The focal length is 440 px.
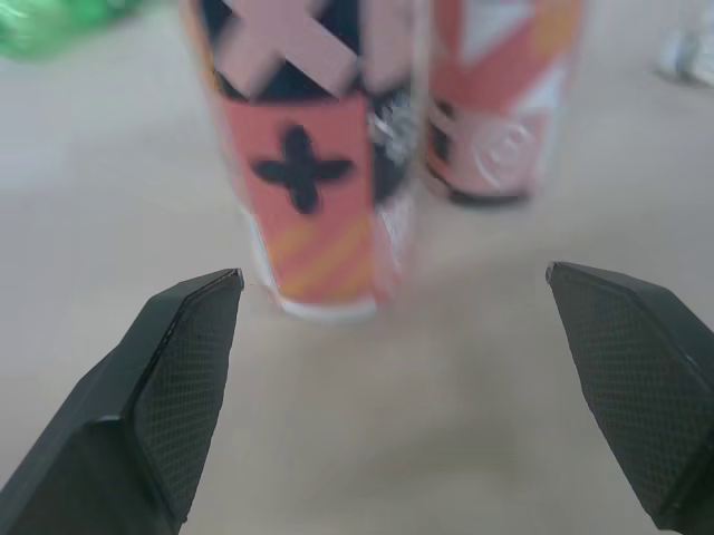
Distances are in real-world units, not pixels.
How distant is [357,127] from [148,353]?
0.268ft

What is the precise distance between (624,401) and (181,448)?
2.91 inches

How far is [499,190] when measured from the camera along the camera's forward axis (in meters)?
0.204

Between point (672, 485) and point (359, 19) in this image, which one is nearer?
point (672, 485)

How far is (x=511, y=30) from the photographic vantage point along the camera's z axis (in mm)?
155

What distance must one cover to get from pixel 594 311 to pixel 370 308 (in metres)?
0.094

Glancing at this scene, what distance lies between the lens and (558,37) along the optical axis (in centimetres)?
16.0

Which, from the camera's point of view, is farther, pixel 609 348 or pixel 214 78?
pixel 214 78

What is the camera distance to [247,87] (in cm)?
11.1

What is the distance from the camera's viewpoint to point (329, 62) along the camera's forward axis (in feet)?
0.351

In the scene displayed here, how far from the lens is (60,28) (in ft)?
1.299

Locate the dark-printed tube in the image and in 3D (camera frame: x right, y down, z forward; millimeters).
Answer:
[307, 167], at (-15, -27, 125)

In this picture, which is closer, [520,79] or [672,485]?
[672,485]

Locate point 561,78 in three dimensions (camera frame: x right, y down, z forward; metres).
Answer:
(0.080, -0.074, 0.174)

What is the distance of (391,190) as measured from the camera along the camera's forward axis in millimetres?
140

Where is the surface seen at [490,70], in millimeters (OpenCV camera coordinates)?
(50, -74, 167)

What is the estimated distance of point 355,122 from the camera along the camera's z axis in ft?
0.388

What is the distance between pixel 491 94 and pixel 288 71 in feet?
0.321
